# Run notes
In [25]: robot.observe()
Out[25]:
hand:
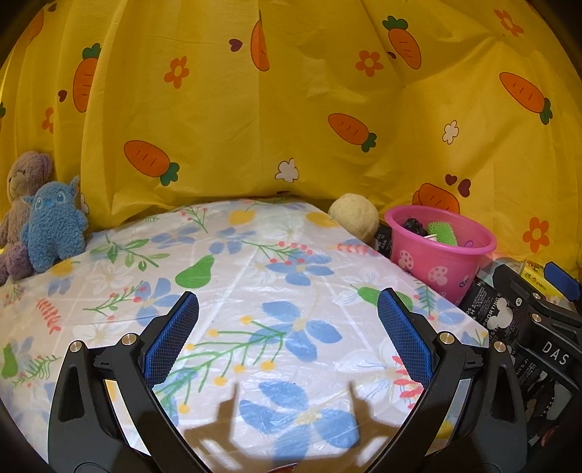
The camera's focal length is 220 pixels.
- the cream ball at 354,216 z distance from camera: 53.3 cm.
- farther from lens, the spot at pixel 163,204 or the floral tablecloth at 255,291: The spot at pixel 163,204.
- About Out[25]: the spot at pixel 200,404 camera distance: 14.5 cm.
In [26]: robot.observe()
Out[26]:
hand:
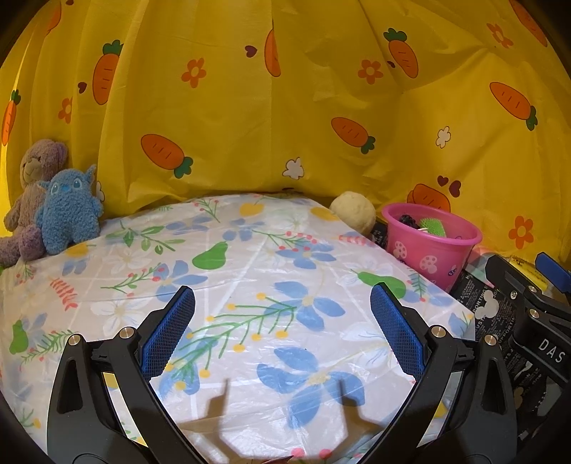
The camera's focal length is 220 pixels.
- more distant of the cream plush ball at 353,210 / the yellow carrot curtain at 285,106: The cream plush ball.
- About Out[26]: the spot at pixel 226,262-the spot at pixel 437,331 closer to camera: The spot at pixel 437,331.
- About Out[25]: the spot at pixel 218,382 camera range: 17.0 cm.
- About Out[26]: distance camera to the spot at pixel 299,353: 20.4 cm.
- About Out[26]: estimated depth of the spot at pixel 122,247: 35.5 cm.
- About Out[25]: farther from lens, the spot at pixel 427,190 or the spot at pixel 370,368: The spot at pixel 427,190.
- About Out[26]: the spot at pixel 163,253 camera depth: 35.9 cm.
